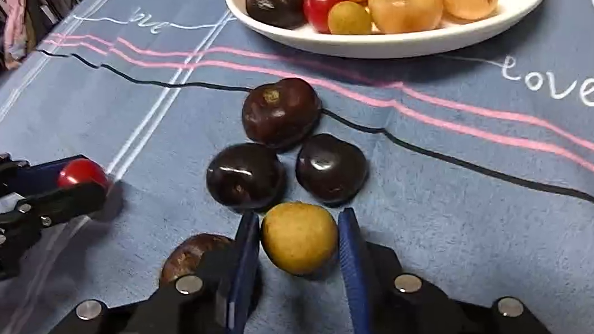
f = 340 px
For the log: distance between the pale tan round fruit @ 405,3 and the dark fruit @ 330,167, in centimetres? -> 10.3 centimetres
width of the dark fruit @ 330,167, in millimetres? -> 31 millimetres
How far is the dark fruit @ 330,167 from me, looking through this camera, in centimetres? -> 14.3 centimetres
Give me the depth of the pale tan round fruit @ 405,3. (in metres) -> 0.176 metres
